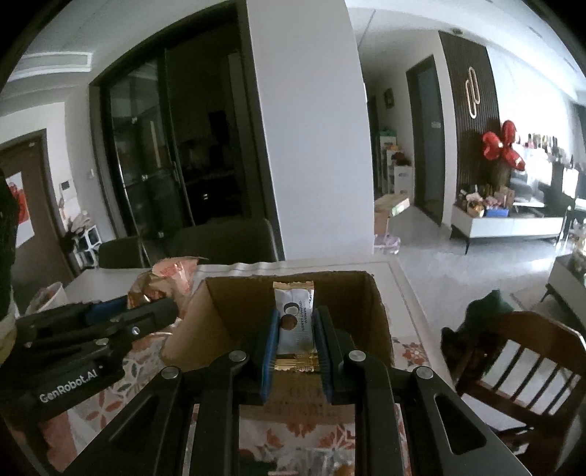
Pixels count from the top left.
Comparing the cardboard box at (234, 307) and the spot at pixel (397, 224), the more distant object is the spot at pixel (397, 224).
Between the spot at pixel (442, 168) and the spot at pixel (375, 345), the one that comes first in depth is the spot at pixel (375, 345).
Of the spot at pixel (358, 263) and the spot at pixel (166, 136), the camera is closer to the spot at pixel (358, 263).
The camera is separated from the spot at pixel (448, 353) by 33.5cm.
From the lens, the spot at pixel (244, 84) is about 109.9cm away.
